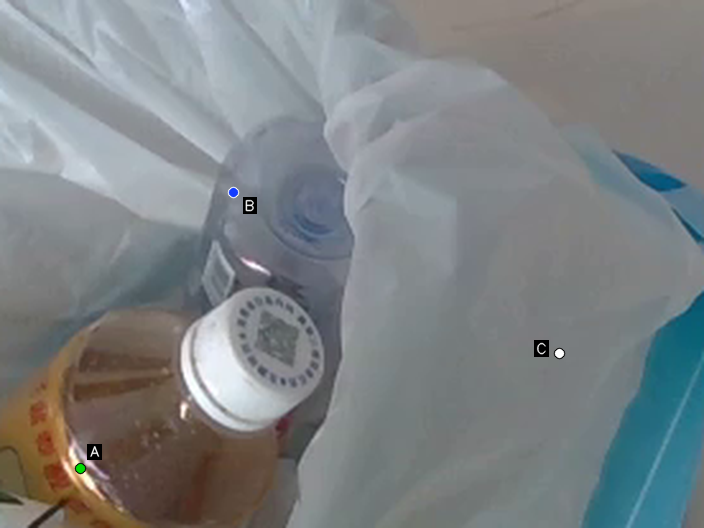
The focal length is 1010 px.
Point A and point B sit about 3.1 inches from each other.
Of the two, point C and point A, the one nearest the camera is point C.
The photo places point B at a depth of 10.5 inches.
